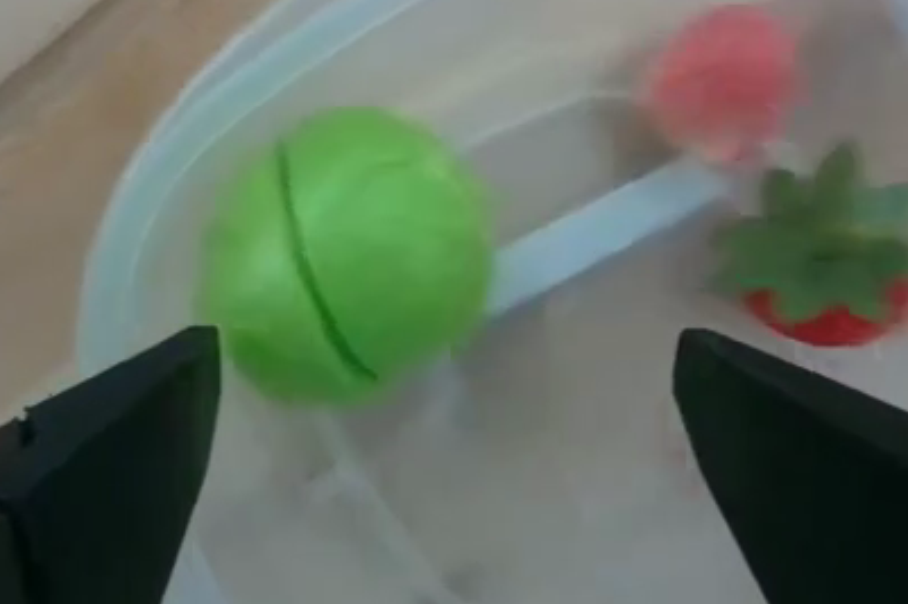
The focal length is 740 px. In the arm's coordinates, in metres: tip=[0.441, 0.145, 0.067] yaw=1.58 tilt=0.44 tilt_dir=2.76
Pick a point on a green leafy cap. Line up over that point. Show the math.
Green leafy cap: pixel (829, 259)
Spot straight below the gripper: (431, 350)
Error right in the picture ≈ 0.078 m
Error up in the picture ≈ 0.015 m
Picture right, in the arm's axes = (cos(yaw), sin(yaw)) = (cos(1.58), sin(1.58)) = (-0.009, 1.000)
Picture up, in the arm's axes = (-sin(yaw), cos(yaw)) = (-1.000, -0.009)
Move = error right × picture right + error up × picture up = 0.078 × (-0.009, 1.000) + 0.015 × (-1.000, -0.009) = (-0.016, 0.078) m
Target = tip + move = (0.441, 0.145) + (-0.016, 0.078) = (0.425, 0.223) m
Length of the move = √((-0.016)² + 0.078²) = 0.080 m
Lined up already (within 0.02 m)? 0.080 ≥ 0.02, so no
